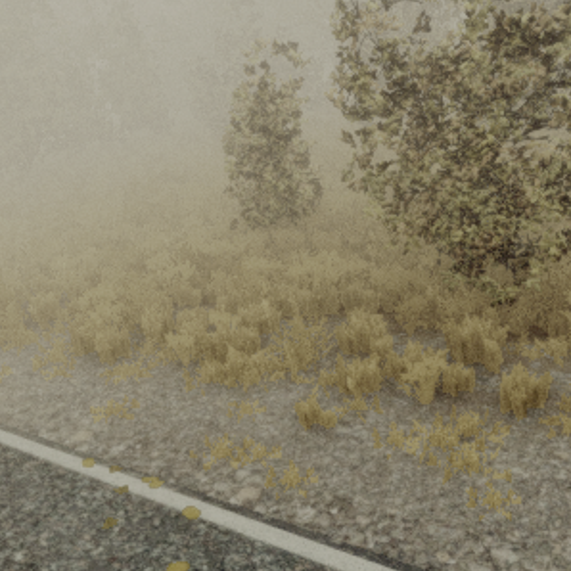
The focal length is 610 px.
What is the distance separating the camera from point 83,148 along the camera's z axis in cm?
2466

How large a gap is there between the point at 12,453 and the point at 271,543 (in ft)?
9.06

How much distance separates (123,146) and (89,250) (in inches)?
647

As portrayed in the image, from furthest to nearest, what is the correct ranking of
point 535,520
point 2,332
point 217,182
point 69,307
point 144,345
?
point 217,182, point 69,307, point 2,332, point 144,345, point 535,520

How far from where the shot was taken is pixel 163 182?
16.4m

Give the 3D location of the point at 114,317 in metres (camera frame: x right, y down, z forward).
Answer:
(-2.41, 0.46, 8.24)

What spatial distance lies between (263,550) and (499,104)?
4704 mm

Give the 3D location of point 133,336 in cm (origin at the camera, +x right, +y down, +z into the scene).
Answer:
(-205, 69, 791)

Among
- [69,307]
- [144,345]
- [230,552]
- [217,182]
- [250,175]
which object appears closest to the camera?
[230,552]

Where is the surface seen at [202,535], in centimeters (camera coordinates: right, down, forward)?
(-60, 176, 412)

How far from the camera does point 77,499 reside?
4592 mm

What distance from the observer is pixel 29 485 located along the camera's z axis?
4.80 meters

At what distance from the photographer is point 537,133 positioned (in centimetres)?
1519

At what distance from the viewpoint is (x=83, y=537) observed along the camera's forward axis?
415cm

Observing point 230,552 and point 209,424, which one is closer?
point 230,552

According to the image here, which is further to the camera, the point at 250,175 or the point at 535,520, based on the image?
the point at 250,175

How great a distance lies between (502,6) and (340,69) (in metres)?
7.14

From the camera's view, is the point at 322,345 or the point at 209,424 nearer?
the point at 209,424

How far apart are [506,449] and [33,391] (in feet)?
16.3

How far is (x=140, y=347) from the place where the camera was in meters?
7.28

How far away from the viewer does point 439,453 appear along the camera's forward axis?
16.5 feet

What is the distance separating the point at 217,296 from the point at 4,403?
3.49 meters

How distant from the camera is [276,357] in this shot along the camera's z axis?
249 inches
